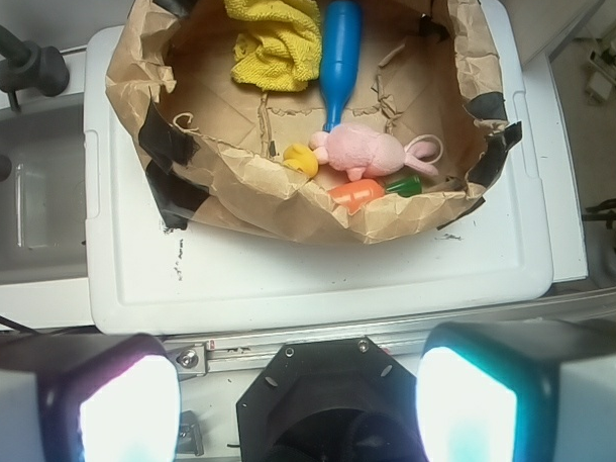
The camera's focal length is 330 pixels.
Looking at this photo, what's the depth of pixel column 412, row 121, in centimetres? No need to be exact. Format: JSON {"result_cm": 31}
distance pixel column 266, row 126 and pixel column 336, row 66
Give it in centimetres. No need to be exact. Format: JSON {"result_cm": 8}
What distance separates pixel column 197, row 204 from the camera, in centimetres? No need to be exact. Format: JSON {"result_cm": 24}
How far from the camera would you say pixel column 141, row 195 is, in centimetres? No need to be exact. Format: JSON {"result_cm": 29}
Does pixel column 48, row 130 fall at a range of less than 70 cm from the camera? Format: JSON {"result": true}
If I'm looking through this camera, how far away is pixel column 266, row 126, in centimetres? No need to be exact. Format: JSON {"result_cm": 30}
